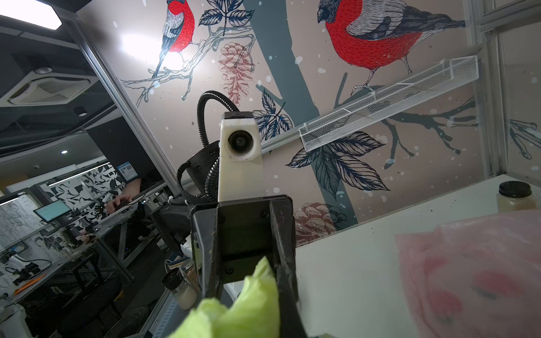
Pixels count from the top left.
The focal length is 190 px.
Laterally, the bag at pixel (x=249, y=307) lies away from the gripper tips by 0.3 in to the left.
